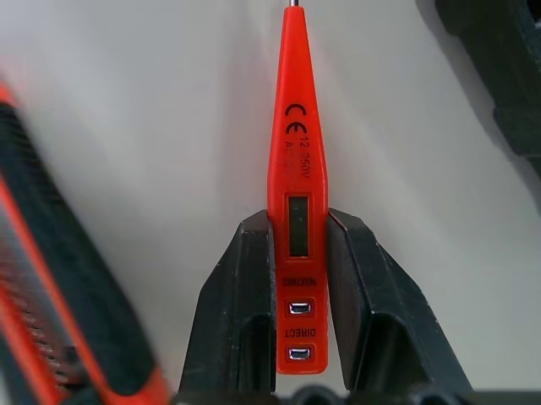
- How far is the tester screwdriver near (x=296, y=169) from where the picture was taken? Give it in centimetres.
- I'd estimate 8.7 cm.
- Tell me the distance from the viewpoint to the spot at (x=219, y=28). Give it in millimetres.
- 97 mm, roughly.
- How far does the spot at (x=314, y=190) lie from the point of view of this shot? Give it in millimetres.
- Roughly 88 mm from the viewpoint.
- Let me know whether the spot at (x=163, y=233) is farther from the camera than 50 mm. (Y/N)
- Y
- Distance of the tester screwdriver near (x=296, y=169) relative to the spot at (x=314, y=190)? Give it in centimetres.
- Close to 0.7 cm.
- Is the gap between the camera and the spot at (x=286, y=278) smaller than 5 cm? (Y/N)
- N
